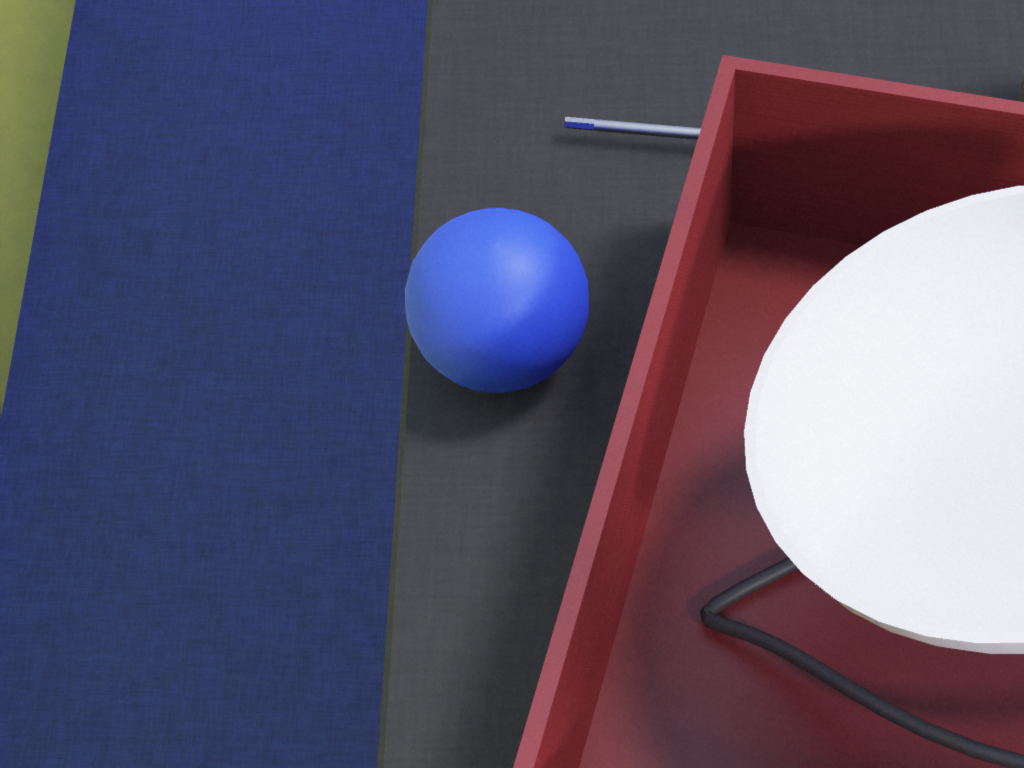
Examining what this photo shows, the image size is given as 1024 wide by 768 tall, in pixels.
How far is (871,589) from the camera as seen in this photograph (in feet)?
2.279

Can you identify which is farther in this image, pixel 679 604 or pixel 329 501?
pixel 329 501

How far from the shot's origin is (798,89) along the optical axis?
79.4 centimetres

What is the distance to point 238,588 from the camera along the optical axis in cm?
163.1

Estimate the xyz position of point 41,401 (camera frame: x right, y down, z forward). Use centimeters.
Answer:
(-31.1, 1.2, 172.5)

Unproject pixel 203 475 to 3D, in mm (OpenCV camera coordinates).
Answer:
(-199, 59, 1683)

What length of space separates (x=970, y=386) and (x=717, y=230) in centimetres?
11.4

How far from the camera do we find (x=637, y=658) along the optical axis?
75.5 centimetres

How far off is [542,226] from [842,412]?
115 millimetres

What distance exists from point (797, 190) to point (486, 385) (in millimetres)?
122

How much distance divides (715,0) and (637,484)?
23.8 cm

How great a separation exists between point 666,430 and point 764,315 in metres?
0.063

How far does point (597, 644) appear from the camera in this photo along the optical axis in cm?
72.6

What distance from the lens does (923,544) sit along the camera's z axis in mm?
715

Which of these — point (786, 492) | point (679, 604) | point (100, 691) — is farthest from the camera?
point (100, 691)

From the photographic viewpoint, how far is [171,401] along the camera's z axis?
172.0 cm

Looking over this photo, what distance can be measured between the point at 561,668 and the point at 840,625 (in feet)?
0.395

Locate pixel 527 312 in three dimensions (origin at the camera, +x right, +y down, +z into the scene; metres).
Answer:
(0.005, -0.021, 0.777)

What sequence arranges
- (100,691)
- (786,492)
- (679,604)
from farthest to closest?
1. (100,691)
2. (679,604)
3. (786,492)

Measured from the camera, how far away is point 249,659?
1599 millimetres

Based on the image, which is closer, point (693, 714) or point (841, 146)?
point (693, 714)

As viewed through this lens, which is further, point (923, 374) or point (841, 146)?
point (841, 146)

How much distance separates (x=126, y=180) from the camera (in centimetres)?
183.9
